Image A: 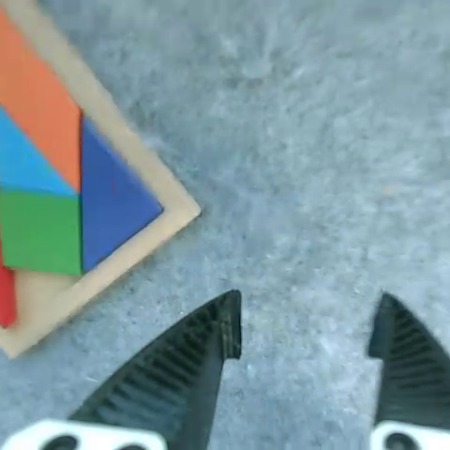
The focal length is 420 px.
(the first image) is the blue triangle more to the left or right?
left
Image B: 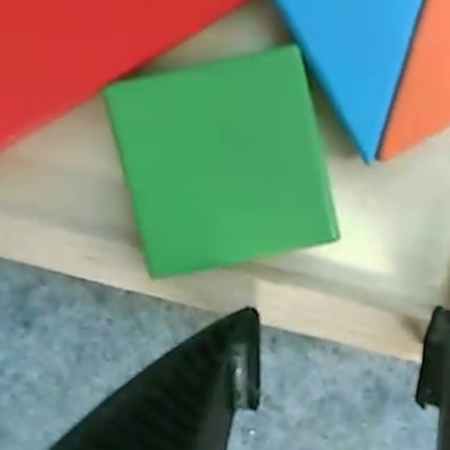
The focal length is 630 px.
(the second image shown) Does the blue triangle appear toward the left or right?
right
